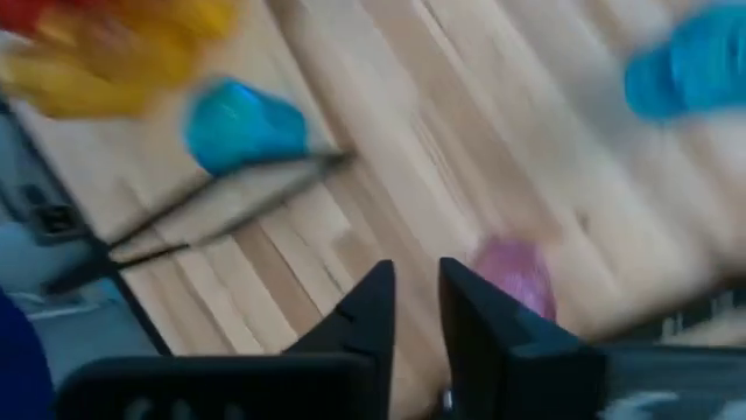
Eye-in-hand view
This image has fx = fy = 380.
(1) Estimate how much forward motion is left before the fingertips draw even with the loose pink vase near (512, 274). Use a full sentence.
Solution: The gripper's remaining advance to be level with the loose pink vase near (512, 274) is 0.199 meters.
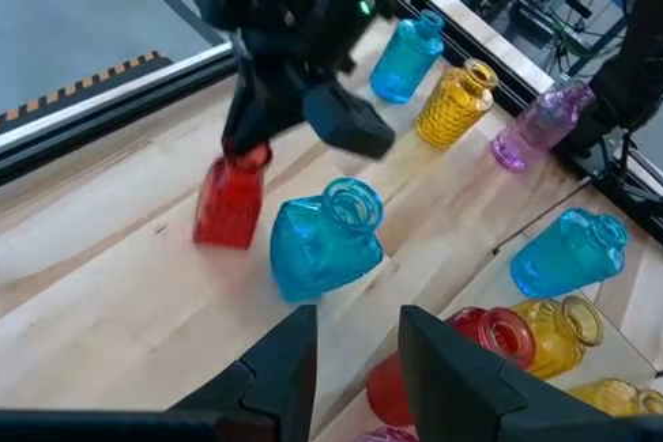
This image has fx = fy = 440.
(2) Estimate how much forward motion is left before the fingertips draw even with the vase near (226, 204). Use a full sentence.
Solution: The gripper's remaining advance to be level with the vase near (226, 204) is 0.248 meters.
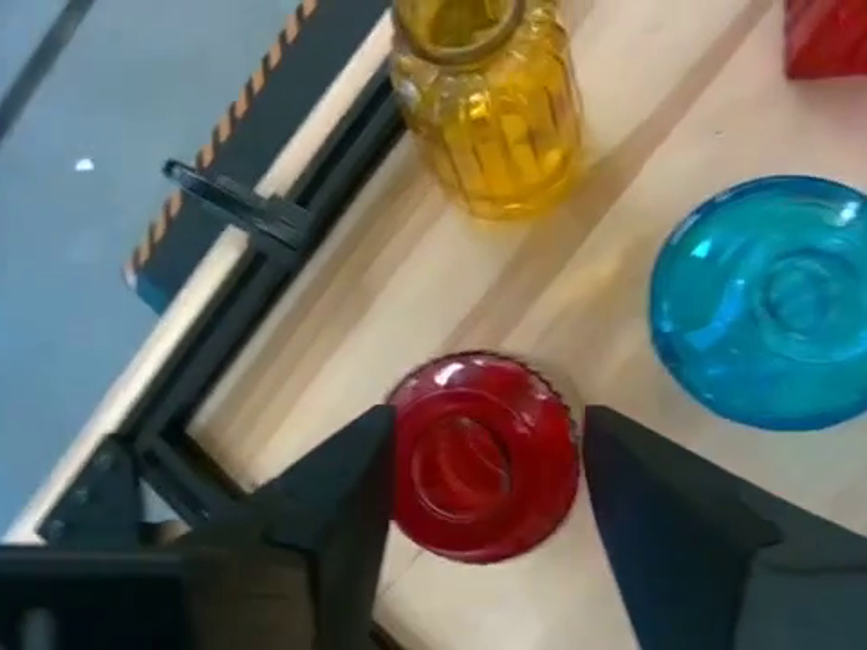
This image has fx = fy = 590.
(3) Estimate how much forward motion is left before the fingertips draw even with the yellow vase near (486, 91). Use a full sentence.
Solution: The gripper's remaining advance to be level with the yellow vase near (486, 91) is 0.081 meters.
